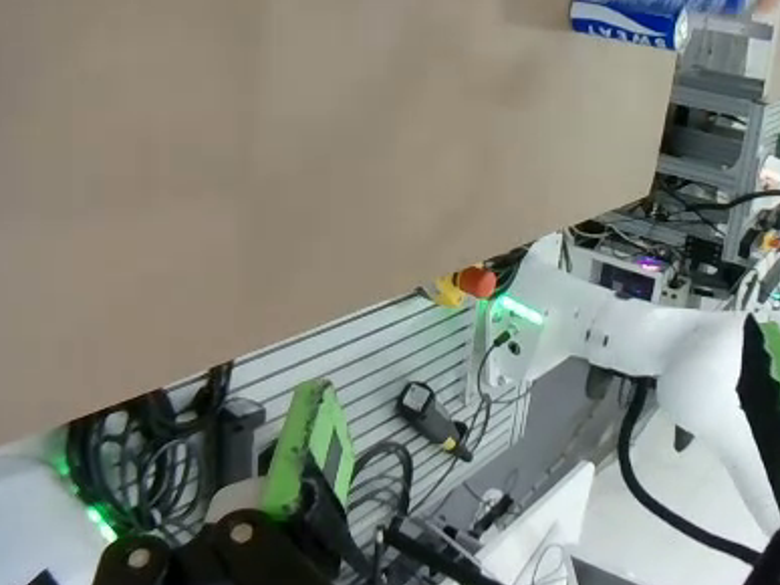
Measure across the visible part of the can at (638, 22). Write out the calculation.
Actual size ≈ 13.5 cm
Endpoints: (570, 7), (689, 33)
Apparent size = √((689 − 570)² + (33 − 7)²) = 122 px
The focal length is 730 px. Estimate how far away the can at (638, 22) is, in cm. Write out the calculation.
Distance = focal length × actual size ÷ apparent size = 730 × 13.5 ÷ 122 = 80.8 cm
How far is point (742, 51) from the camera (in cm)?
395.5
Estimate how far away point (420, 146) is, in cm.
65.3
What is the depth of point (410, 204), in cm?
66.0
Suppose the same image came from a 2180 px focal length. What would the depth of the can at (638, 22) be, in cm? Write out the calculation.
Distance = focal length × actual size ÷ apparent size = 2180 × 13.5 ÷ 122 = 241.2 cm
